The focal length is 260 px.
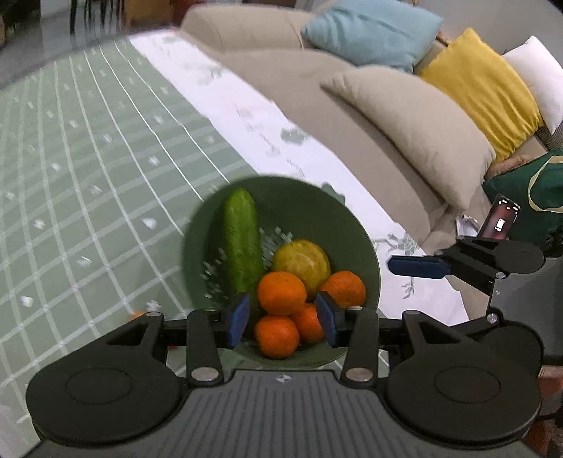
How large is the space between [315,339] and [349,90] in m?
0.537

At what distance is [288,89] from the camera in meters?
0.538

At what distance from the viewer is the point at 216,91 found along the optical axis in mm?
469

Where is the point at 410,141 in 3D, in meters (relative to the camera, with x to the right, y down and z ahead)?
(0.263, -0.192, 0.471)

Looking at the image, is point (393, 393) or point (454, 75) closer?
point (393, 393)

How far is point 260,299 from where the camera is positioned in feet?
0.749

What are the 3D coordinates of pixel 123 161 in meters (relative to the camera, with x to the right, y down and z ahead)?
(-0.234, -0.108, 0.323)

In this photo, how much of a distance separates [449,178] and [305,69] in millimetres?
473

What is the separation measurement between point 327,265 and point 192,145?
27.3 cm

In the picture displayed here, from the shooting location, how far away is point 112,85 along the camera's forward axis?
1.332ft

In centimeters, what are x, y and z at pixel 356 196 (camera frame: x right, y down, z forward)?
(12.3, -6.5, 42.0)

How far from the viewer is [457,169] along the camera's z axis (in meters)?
0.442

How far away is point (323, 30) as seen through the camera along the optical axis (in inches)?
28.95

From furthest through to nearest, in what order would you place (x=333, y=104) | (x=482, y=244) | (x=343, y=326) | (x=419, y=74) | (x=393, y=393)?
(x=419, y=74) > (x=333, y=104) > (x=482, y=244) > (x=343, y=326) > (x=393, y=393)

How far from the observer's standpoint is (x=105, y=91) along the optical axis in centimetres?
39.2

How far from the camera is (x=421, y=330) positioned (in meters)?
0.081

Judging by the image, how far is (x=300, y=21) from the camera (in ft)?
2.544

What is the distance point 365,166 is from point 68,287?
0.505 m

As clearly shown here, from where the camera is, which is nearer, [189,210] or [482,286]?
[482,286]

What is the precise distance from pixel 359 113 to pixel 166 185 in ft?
1.517

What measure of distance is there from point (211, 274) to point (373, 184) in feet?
1.068

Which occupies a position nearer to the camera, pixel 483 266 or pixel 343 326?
pixel 343 326

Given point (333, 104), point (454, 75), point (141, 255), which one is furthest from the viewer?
point (454, 75)
